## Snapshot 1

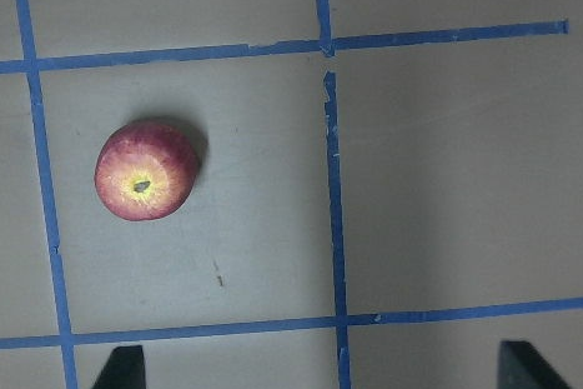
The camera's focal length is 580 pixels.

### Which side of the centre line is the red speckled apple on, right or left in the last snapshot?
left

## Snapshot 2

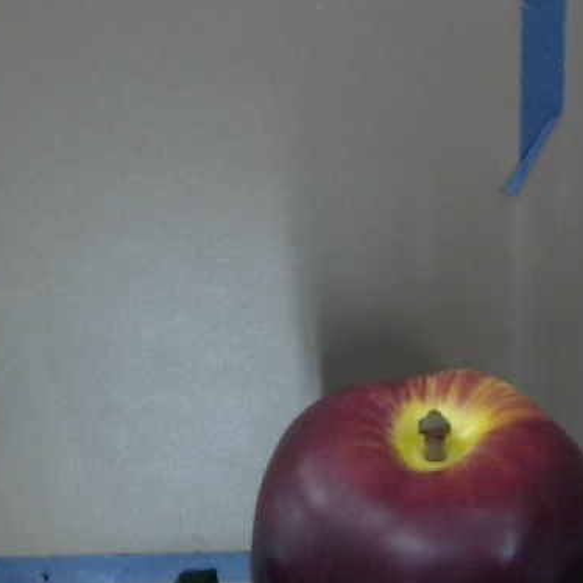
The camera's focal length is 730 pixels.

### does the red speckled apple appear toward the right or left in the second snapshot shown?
right

